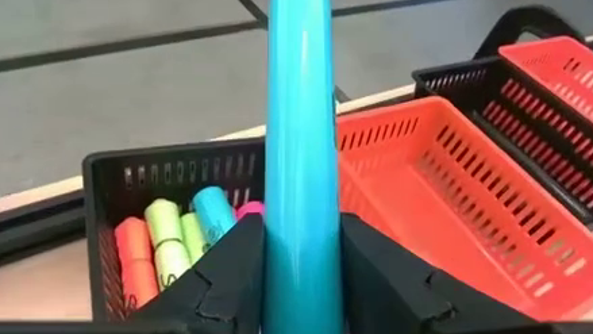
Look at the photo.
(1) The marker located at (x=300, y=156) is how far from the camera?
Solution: 10.1 cm
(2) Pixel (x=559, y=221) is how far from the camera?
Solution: 26.3 cm
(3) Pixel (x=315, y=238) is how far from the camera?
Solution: 9.6 cm
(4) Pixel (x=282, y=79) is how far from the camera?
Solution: 10.8 cm
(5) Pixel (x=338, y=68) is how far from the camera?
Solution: 202.7 cm
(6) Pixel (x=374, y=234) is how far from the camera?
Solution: 9.5 cm
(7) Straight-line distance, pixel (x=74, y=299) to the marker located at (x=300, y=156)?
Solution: 17.4 cm
